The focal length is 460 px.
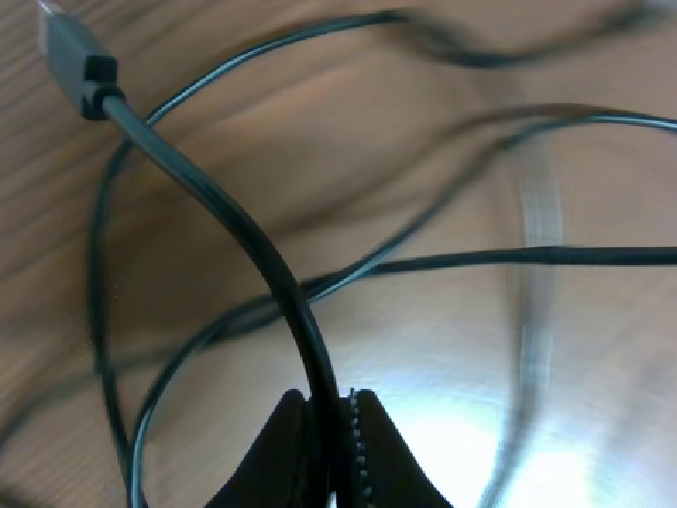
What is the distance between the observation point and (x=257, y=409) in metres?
0.176

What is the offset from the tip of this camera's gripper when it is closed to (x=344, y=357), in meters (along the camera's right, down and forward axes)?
(0.005, 0.007, 0.085)

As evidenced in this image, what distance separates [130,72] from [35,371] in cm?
12.3

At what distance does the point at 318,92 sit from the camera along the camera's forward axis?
187 millimetres

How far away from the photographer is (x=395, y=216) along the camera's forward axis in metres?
0.186

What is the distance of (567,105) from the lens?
194mm

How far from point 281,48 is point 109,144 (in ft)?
0.261

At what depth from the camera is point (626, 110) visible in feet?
0.641

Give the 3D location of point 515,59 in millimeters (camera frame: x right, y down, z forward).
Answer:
(75, -82, 194)

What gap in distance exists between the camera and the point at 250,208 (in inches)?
7.17

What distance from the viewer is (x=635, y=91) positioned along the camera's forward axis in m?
0.196

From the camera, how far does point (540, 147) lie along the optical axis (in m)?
0.192

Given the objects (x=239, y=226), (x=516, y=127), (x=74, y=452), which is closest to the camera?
(x=239, y=226)

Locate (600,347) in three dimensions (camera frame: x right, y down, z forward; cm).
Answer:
(10.6, 3.8, 18.7)

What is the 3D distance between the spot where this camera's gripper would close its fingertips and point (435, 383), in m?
0.097

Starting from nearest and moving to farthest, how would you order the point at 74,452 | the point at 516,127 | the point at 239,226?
the point at 239,226
the point at 74,452
the point at 516,127

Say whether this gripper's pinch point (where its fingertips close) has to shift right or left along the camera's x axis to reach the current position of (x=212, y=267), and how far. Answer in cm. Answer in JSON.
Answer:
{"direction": "left", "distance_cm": 4.7}

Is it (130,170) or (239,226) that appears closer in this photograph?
(239,226)

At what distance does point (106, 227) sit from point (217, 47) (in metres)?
0.086

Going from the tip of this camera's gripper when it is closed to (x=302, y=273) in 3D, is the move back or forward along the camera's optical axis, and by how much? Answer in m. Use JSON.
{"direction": "forward", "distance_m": 0.086}

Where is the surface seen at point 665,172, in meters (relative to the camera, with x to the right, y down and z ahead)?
(0.138, -0.034, 0.195)

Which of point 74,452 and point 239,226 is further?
point 74,452

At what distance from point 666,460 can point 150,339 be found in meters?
0.212

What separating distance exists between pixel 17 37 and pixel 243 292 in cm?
13.8

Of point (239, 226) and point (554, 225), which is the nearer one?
point (239, 226)

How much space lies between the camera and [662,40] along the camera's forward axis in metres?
0.199

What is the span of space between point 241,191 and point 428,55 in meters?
0.096
